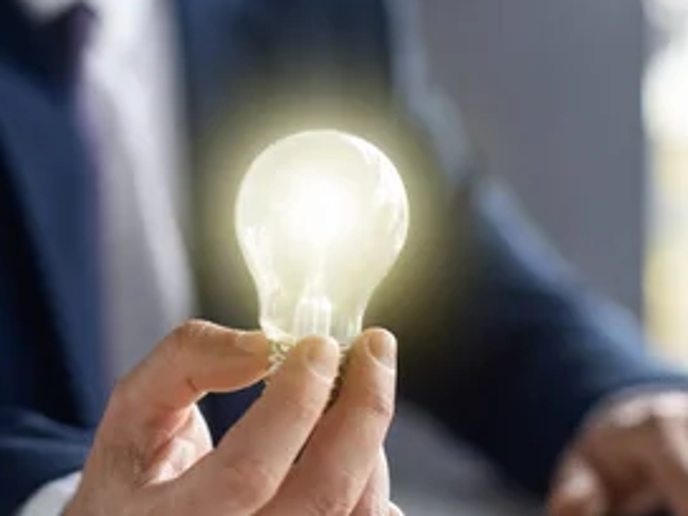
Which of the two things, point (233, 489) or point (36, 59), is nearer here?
point (233, 489)

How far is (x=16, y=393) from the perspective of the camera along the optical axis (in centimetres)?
101

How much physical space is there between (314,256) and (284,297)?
16 millimetres

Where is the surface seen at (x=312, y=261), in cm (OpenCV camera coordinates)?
(-1, 0, 47)

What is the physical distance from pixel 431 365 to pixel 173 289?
0.60 feet

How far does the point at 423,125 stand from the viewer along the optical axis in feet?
4.24

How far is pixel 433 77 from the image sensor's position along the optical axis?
5.53ft

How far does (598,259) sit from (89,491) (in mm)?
1287

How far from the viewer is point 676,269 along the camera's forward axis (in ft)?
5.84

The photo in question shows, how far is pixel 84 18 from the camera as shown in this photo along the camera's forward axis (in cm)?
108

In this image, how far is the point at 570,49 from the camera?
1.70m

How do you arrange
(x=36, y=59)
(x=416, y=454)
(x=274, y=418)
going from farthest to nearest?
(x=416, y=454)
(x=36, y=59)
(x=274, y=418)

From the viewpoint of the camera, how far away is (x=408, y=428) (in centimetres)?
153

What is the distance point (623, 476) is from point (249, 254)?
0.38 m

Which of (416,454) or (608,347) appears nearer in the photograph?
(608,347)

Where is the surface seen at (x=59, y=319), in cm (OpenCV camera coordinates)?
(-17, 4, 101)

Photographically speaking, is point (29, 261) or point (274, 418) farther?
point (29, 261)

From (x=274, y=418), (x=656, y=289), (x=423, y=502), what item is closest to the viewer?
(x=274, y=418)

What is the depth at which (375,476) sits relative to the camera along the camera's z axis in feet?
1.52

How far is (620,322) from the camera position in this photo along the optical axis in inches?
43.9

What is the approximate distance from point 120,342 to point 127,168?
0.38 ft

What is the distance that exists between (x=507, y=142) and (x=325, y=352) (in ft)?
4.23

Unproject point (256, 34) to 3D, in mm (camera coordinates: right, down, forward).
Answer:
(-61, -157, 1212)
